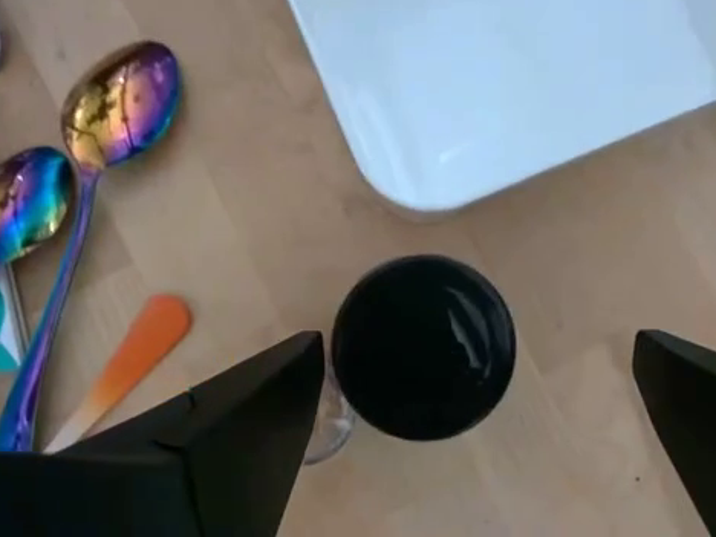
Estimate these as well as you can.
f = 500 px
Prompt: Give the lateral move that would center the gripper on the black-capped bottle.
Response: 0.01 m to the left

